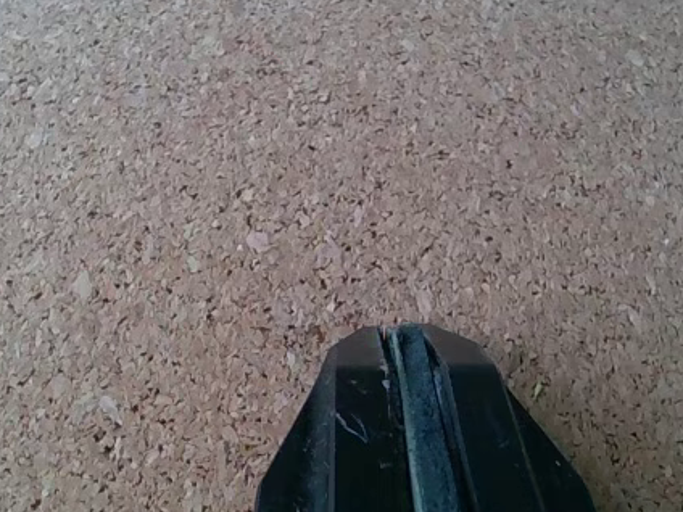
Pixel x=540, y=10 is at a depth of 144 mm.
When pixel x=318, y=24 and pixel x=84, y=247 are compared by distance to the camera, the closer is pixel x=84, y=247.
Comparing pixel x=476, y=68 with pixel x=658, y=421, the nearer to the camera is pixel x=658, y=421.
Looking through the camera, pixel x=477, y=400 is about 74 mm away.
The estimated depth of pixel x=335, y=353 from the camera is 90 mm.
